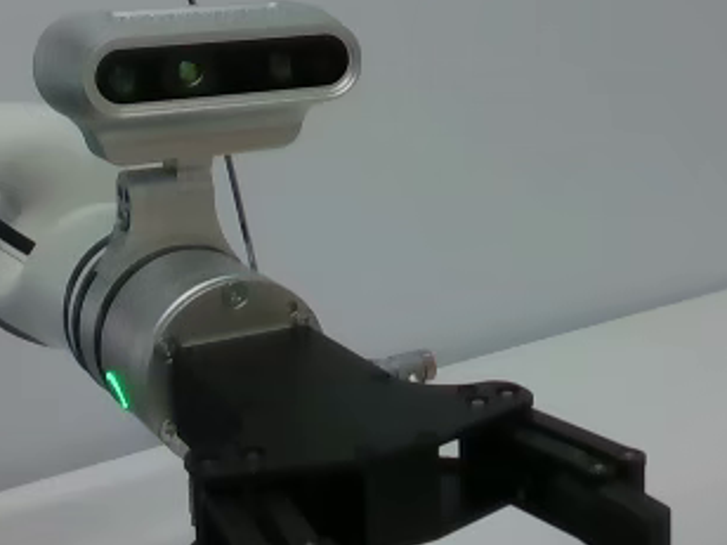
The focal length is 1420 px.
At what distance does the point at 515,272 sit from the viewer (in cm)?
90.9

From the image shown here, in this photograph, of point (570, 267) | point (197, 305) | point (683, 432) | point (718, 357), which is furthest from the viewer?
point (570, 267)

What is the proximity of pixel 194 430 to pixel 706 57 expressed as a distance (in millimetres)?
604

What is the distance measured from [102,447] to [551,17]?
1.256 feet

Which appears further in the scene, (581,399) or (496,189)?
(496,189)

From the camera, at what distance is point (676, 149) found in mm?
912

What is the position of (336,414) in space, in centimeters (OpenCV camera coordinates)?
(-0.7, 3.6, 36.4)

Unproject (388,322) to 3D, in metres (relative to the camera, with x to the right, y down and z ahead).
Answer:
(0.016, 0.031, 0.902)

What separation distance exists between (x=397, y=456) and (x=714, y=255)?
0.630m

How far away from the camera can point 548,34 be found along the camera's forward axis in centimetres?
88.6

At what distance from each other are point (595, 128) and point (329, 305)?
203mm

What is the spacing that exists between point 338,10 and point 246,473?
56.5cm

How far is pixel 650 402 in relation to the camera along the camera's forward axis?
2.465ft

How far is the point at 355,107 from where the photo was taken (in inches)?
34.44

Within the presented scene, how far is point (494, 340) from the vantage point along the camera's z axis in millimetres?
914

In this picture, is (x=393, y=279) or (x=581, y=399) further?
(x=393, y=279)

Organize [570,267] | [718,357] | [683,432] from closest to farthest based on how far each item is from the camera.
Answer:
1. [683,432]
2. [718,357]
3. [570,267]

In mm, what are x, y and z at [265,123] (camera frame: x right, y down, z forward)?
(-29, -44, 423)

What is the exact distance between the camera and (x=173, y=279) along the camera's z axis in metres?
0.437

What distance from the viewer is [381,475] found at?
13.34 inches

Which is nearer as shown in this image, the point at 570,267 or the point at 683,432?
the point at 683,432

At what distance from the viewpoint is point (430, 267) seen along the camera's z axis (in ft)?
2.953

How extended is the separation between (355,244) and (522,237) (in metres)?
0.108
